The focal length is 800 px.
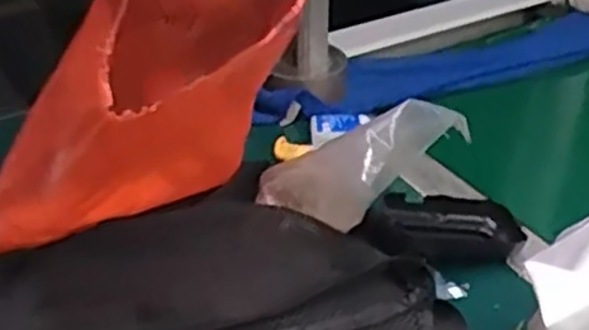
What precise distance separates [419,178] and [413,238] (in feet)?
0.332

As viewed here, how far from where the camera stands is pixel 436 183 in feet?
2.254

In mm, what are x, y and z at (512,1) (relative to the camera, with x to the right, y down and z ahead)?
(278, -209, 998)

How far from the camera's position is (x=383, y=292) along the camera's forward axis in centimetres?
51.2

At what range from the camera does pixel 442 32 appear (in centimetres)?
93.5

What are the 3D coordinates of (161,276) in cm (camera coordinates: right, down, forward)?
(-8.3, 7.0, 51.3)

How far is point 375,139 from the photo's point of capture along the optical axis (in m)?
0.511

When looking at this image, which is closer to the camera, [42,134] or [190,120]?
[42,134]

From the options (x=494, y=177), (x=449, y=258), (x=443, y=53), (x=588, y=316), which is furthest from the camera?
(x=494, y=177)

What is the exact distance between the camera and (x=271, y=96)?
2.424ft

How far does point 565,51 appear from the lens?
0.888 m

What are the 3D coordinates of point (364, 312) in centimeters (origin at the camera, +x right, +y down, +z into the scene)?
(4.4, 9.3, 49.8)

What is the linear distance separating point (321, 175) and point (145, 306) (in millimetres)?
169

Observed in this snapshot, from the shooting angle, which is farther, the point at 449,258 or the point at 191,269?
the point at 449,258

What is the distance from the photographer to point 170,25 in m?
0.644

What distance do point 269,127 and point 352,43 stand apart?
0.645ft

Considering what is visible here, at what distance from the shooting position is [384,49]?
2.891 feet

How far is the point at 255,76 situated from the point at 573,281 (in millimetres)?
237

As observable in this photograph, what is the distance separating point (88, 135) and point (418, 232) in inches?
10.46

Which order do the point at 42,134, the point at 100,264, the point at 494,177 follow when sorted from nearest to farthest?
the point at 42,134
the point at 100,264
the point at 494,177

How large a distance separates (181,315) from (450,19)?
1.936ft

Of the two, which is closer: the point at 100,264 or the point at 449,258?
the point at 100,264

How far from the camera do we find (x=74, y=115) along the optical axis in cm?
43.8
